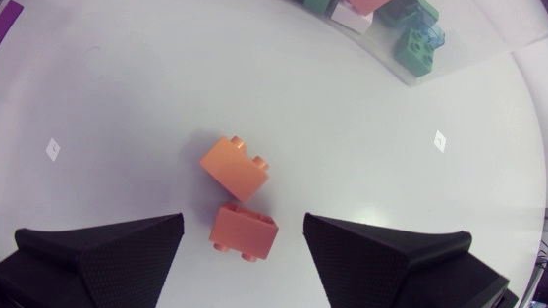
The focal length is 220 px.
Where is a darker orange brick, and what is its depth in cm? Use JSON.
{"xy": [244, 229], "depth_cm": 10.8}
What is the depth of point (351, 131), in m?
0.144
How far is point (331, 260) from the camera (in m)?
0.079
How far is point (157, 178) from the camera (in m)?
0.142
